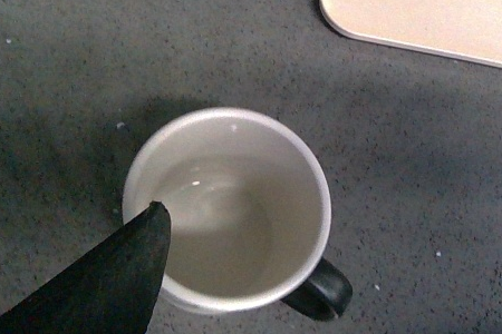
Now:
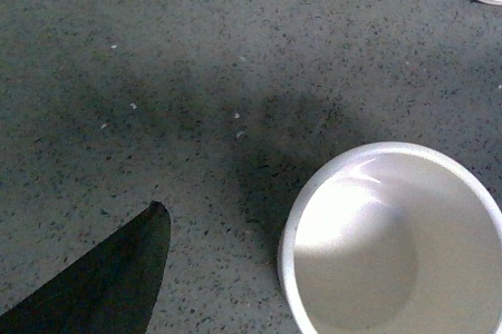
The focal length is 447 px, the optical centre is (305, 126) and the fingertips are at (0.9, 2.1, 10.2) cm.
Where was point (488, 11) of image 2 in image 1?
[353, 45]
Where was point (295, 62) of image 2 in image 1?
[179, 70]
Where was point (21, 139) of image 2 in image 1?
out of view
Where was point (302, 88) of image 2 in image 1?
[184, 91]
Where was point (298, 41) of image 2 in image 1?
[185, 53]
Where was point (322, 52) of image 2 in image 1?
[206, 64]
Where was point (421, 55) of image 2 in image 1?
[293, 73]
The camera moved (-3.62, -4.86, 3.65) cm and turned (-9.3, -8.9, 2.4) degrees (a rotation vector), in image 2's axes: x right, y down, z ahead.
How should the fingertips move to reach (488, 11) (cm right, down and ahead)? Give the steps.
Match in image 1: (353, 45)
Lens distortion: small
With the camera's turn undone = (353, 45) rotated by (9.3, 8.9, -2.4) degrees = (424, -40)
Parallax in x = 424 - 488 = -64 px
Pixels from centre = 424 - 305 = 119 px
Depth = (focal length · move right - pixels from centre · move ahead) / parallax = (447 · (-3.62) - 119 · 3.65) / (-64) = (-1618.14 - 434.35) / (-64) = -2052.49 / (-64) = 32.1 cm
Right of the camera = (x - centre x) · depth / focal length = (488 - 305) · 32.1 / 447 = 13.1 cm
Down from the camera = (y - centre y) · depth / focal length = (11 - 126) · 32.1 / 447 = -8.3 cm
Offset = (right, down, depth) - fingertips = (13.1, -8.3, 32.1) - (0.9, 2.1, 10.2) = (12.2, -10.4, 21.9) cm
Between the fingers? no
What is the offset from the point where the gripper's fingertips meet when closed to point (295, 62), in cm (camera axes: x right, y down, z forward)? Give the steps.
Match in image 1: (179, 70)
Lens distortion: small
With the camera's turn undone = (179, 70) rotated by (9.3, 8.9, -2.4) degrees = (245, 1)
Parallax in y = 1 - 62 = -61 px
Pixels from centre = 1 - 126 = -125 px
Depth = (focal length · move down - pixels from centre · move ahead) / parallax = (447 · (-4.86) - (-125) · 3.65) / (-61) = (-2172.42 - (-456.25)) / (-61) = -1716.17 / (-61) = 28.1 cm
Right of the camera = (x - centre x) · depth / focal length = (295 - 305) · 28.1 / 447 = -0.6 cm
Down from the camera = (y - centre y) · depth / focal length = (62 - 126) · 28.1 / 447 = -4.0 cm
Offset = (right, down, depth) - fingertips = (-0.6, -4.0, 28.1) - (0.9, 2.1, 10.2) = (-1.5, -6.1, 17.9) cm
Between the fingers? no
